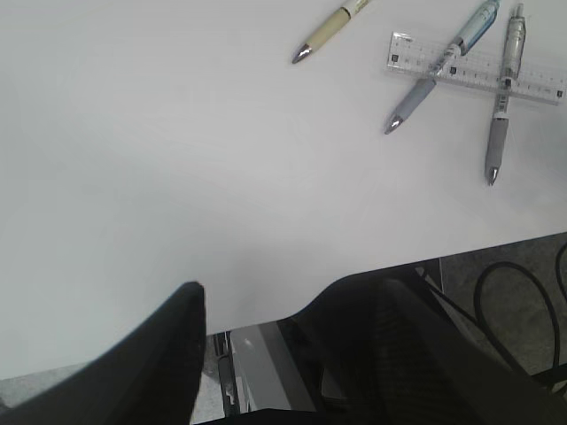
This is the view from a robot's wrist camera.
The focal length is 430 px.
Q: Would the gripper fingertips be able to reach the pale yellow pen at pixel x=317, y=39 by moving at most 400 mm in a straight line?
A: yes
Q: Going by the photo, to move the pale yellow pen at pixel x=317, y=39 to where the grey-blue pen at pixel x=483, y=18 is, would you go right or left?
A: right
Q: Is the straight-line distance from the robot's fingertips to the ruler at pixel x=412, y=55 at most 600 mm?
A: yes
